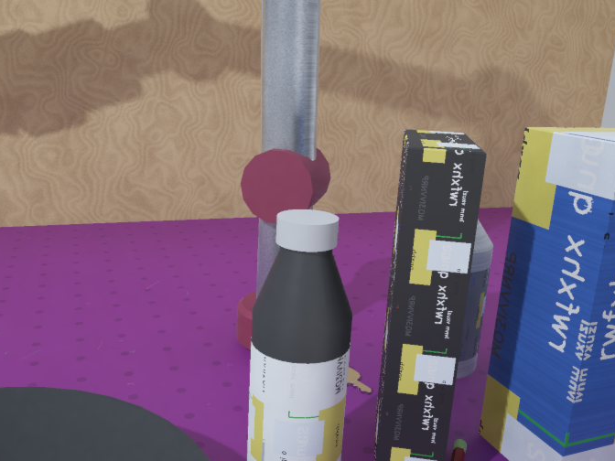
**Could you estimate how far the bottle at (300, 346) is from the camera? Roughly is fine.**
Maybe 29 cm.

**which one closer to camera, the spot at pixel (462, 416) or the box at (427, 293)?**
Pretty sure it's the box at (427, 293).

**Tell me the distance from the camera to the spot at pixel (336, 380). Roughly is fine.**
Roughly 30 cm.

